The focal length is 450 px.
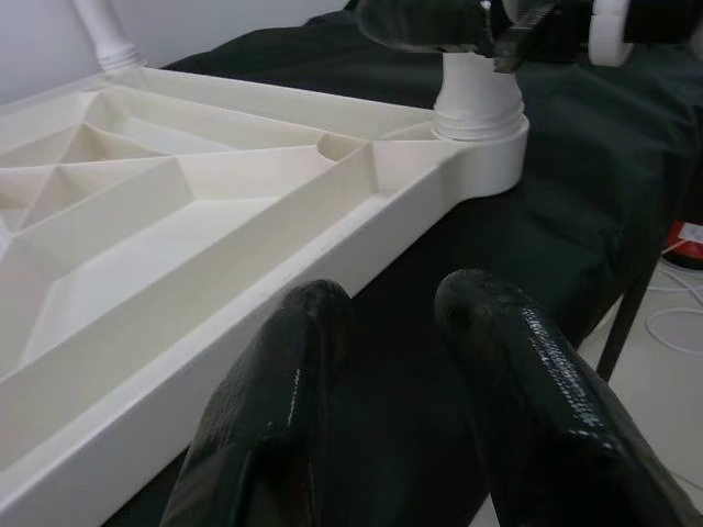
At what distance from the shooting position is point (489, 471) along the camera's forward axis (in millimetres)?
77

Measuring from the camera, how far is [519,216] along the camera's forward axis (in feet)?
0.81

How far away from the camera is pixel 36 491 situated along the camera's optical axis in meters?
0.12

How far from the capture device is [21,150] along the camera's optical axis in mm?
363

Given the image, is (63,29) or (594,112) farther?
(63,29)

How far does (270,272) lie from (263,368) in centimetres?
16.2

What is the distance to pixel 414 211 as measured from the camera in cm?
22.2

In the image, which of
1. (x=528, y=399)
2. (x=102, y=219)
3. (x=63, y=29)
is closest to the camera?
(x=528, y=399)

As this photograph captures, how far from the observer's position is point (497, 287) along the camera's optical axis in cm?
8.1

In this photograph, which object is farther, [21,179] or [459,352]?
[21,179]

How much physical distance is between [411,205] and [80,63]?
561 millimetres

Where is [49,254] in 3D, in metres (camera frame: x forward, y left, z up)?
(0.253, 0.175, 0.004)

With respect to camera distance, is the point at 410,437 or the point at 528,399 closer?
the point at 528,399

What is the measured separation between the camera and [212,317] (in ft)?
0.67

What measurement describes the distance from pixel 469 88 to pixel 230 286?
15.8 centimetres

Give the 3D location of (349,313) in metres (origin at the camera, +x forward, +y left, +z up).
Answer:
(0.101, 0.001, -0.012)

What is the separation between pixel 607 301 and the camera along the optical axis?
0.754ft

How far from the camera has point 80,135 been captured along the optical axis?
372mm

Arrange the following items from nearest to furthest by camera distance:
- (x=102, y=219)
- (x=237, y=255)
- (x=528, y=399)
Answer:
1. (x=528, y=399)
2. (x=237, y=255)
3. (x=102, y=219)

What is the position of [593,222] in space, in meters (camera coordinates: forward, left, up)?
(0.237, -0.129, 0.021)

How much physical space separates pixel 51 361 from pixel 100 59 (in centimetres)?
51.1

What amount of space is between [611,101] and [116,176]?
377mm

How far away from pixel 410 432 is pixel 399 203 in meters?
0.10
